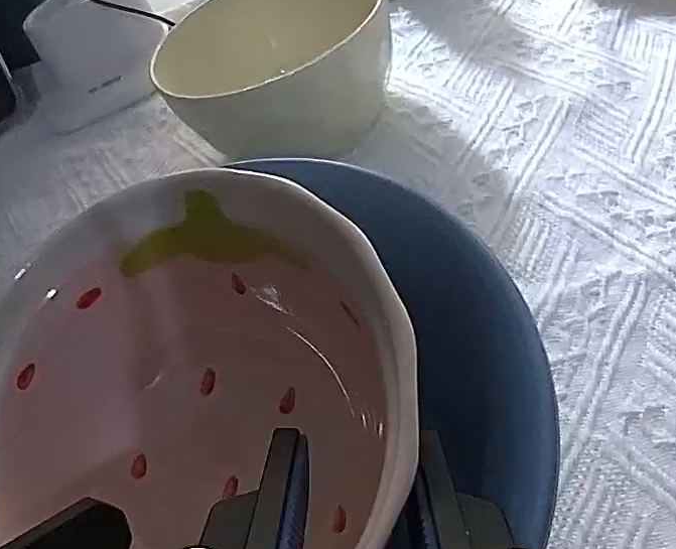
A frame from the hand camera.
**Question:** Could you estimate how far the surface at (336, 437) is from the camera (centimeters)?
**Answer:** Around 14.4 cm.

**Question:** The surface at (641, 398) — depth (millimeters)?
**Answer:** Estimated at 181 mm.

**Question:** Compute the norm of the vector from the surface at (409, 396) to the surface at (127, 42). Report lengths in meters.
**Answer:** Around 0.386 m, point to point.

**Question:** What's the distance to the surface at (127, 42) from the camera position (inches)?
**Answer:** About 15.8 in from the camera.

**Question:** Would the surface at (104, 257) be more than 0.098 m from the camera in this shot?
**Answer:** Yes.

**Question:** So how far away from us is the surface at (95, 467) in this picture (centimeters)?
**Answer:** It's roughly 16.0 cm from the lens.

